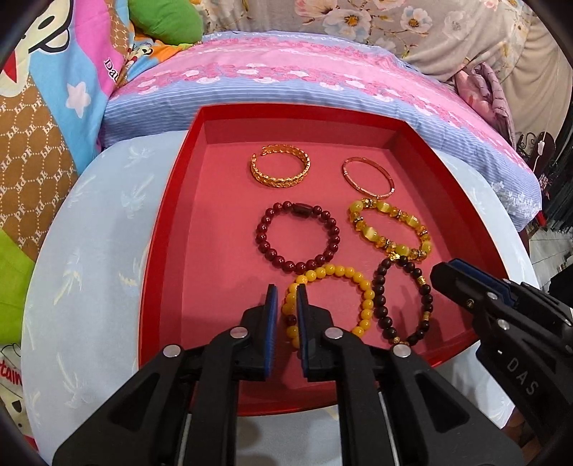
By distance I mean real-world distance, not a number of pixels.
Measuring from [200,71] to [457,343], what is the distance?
502mm

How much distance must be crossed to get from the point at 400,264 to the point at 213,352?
0.149m

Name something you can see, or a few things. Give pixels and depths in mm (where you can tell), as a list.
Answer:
- thin rose bangle (369, 177)
- gold cuff (280, 164): 212 mm
- red tray (172, 229): 125 mm

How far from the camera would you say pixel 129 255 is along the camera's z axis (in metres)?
0.142

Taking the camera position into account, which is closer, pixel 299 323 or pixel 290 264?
pixel 299 323

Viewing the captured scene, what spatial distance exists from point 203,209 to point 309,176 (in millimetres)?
103

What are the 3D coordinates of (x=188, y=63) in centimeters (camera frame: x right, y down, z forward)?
(-21.5, -37.2, 34.1)

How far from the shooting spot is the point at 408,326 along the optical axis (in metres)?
0.130

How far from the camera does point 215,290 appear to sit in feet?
0.446

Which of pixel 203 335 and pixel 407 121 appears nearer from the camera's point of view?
pixel 203 335

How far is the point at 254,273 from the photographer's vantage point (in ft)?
0.478

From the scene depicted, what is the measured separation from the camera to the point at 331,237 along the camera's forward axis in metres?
0.164

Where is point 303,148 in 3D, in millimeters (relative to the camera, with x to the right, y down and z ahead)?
(19, -93, 231)

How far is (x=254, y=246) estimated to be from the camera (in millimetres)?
158

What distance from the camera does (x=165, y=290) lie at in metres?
0.107

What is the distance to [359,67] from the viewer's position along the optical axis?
0.444 meters

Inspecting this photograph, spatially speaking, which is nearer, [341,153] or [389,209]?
[389,209]

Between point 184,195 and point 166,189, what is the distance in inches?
1.30
